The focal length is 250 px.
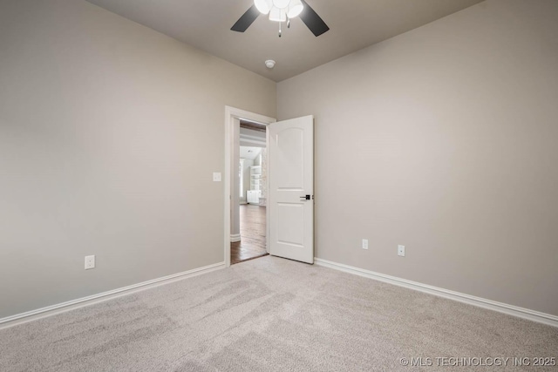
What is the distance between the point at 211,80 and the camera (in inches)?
126

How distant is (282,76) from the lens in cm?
384

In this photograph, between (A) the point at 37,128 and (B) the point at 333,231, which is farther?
(B) the point at 333,231

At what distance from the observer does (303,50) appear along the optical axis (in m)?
3.09

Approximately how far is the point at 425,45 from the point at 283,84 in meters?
2.05

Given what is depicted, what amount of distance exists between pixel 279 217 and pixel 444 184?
2.19m

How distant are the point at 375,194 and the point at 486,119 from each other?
1246mm

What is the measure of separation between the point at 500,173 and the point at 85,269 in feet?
12.7

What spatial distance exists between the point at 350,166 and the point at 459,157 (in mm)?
1145

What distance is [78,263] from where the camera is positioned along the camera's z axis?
2232mm

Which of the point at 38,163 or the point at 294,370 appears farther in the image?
the point at 38,163

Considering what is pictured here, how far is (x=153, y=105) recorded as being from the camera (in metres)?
2.70

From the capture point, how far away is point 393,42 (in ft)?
9.20

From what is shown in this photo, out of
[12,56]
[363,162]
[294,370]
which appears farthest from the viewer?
[363,162]

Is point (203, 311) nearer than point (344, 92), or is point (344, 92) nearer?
point (203, 311)

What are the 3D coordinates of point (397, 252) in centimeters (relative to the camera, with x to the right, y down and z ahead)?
(135, 76, 280)

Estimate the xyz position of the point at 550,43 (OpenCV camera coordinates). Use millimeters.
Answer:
(2196, -1156, 1984)

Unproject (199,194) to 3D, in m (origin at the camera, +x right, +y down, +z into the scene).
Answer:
(-1.01, 0.11, 3.10)

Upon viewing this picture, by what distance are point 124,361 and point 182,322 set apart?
0.49 metres

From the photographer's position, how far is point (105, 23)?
93.1 inches

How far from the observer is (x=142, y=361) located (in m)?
1.55

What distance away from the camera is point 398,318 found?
2.06 meters

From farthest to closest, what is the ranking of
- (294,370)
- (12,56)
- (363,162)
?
(363,162), (12,56), (294,370)
